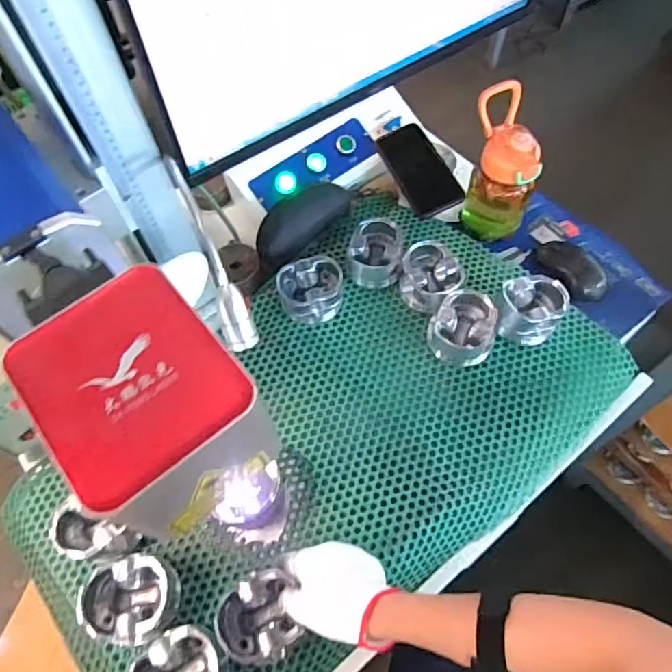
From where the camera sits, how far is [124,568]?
0.55 meters

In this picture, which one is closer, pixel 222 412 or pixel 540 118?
pixel 222 412

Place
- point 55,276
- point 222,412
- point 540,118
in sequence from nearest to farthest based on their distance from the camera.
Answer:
point 222,412
point 55,276
point 540,118

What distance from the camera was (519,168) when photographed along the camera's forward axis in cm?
68.3

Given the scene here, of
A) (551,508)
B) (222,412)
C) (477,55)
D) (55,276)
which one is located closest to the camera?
(222,412)

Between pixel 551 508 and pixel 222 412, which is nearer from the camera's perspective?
pixel 222 412

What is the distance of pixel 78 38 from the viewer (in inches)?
16.43

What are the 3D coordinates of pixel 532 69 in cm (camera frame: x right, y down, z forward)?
(81.5, -110.4, 221.2)

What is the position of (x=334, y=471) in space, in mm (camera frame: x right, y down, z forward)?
(-1, 159, 629)

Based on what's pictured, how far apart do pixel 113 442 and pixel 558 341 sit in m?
0.60

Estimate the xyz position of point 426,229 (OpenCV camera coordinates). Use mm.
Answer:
(134, -157, 788)

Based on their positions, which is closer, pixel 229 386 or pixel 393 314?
pixel 229 386

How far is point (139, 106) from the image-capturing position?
1.602 feet

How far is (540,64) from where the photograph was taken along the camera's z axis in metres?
2.18

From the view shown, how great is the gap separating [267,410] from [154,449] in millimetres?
402

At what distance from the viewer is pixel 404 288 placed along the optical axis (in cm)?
73.5

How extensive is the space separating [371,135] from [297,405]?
463mm

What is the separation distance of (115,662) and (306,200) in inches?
23.97

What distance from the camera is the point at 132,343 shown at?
29.4 centimetres

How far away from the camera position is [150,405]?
27.8 centimetres

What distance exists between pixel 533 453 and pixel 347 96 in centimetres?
47.8

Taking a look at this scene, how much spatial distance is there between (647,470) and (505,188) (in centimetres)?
69.4

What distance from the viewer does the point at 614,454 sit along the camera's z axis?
1.13 metres
